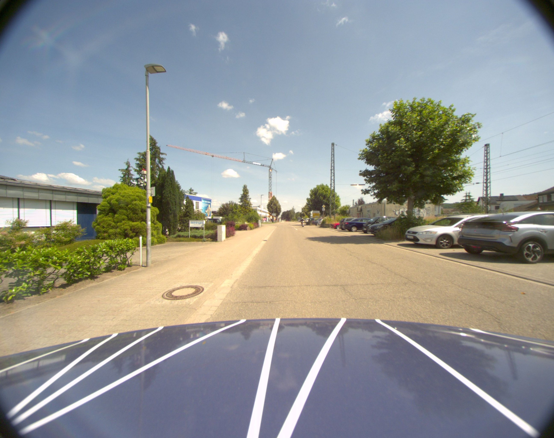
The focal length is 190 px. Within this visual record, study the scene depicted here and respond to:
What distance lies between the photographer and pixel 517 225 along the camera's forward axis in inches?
230

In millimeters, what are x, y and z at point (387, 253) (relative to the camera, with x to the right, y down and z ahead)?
(4822, 1435, 8572)

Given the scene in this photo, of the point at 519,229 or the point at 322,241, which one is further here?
the point at 322,241

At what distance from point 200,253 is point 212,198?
35295mm

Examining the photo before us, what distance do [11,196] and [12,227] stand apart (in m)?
2.14

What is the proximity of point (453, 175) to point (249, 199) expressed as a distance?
34.6 meters

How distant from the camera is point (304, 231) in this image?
22.7m

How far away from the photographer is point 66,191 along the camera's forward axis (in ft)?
37.0

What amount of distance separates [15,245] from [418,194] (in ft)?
64.9

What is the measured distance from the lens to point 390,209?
2433 centimetres

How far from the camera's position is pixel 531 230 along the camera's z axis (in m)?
5.79

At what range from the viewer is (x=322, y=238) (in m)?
15.1

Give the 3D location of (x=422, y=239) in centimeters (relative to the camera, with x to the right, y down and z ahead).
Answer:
(653, 84, 877)

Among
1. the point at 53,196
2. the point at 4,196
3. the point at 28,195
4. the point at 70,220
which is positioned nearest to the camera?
the point at 4,196

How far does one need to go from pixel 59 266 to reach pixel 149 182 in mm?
12764

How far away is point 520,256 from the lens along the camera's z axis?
18.5 ft

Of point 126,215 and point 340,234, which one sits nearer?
point 126,215

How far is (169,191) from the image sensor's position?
14.5 m

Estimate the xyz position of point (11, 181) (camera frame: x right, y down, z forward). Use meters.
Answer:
(-13.26, -1.98, 9.69)

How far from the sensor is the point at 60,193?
1108 cm

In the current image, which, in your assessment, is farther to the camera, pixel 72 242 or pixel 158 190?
pixel 158 190

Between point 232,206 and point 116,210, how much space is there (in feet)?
105

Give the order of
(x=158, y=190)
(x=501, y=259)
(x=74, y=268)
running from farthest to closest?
(x=158, y=190), (x=501, y=259), (x=74, y=268)
